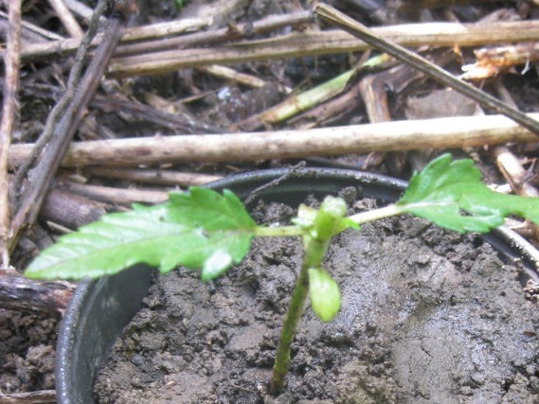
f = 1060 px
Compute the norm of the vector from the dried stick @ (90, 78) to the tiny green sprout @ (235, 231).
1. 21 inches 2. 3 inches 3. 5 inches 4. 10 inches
3
